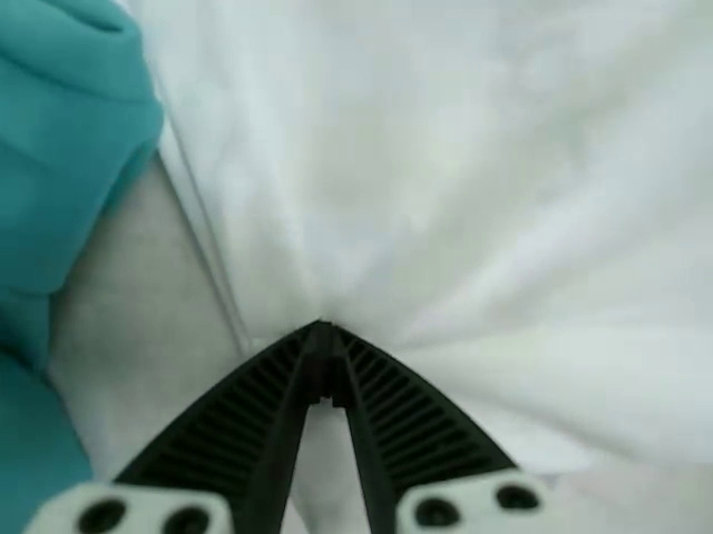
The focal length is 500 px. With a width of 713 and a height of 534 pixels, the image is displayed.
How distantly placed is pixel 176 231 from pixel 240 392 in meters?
0.040

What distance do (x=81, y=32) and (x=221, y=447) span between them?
67 millimetres

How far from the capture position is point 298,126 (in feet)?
0.363

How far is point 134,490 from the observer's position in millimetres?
74

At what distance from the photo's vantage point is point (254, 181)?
113 millimetres

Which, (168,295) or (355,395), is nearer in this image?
(355,395)

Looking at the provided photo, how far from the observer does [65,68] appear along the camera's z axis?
0.223ft

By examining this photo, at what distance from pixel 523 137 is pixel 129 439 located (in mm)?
124

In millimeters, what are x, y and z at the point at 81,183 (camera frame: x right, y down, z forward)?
(-42, -13, 77)

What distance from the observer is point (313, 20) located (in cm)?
10.3

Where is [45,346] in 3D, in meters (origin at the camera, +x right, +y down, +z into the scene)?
(-0.071, 0.018, 0.116)

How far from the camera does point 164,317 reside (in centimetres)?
12.2

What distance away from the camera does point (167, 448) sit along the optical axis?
0.087 meters

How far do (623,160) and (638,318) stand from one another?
0.130ft

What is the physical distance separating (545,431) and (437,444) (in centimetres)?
5.9

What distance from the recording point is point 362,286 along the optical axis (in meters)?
0.121

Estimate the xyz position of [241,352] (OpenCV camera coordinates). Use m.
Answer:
(-0.029, 0.021, 0.125)

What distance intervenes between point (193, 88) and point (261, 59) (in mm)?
16

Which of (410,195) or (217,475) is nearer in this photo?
(217,475)

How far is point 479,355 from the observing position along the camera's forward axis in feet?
0.416
